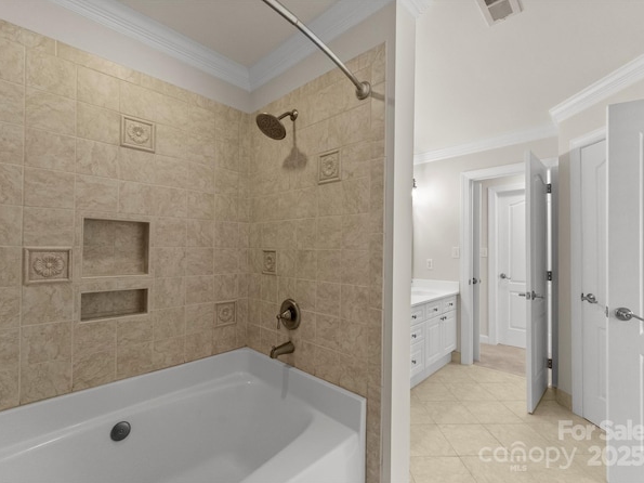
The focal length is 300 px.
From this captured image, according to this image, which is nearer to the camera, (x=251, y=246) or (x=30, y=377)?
(x=30, y=377)

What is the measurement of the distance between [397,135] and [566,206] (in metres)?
2.12

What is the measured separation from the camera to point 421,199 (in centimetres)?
378

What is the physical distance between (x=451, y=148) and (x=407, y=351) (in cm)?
290

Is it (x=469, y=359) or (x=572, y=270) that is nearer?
(x=572, y=270)

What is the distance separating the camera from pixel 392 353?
1.22 m

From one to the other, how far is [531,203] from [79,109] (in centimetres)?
297

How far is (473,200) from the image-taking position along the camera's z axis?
341 centimetres

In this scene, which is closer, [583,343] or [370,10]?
[370,10]

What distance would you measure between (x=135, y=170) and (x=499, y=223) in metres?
4.43

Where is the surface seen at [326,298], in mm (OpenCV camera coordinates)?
(22, 283, 1479)

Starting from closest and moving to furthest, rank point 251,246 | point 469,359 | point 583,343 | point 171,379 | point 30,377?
1. point 30,377
2. point 171,379
3. point 251,246
4. point 583,343
5. point 469,359

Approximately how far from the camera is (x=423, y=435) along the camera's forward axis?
6.88 feet

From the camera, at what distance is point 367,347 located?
130 cm

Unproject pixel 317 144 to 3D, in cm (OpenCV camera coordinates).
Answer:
(-2, -50, 153)

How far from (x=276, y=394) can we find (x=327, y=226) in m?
0.96

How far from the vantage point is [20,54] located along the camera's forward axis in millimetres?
1216

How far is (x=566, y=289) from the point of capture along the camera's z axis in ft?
8.10

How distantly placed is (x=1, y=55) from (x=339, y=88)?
137cm

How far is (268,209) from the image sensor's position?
71.5 inches

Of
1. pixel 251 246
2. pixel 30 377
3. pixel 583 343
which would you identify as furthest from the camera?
pixel 583 343

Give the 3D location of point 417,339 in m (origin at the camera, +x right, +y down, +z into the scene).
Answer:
(0.87, 0.90, 2.73)

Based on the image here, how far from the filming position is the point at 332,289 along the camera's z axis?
1.45m
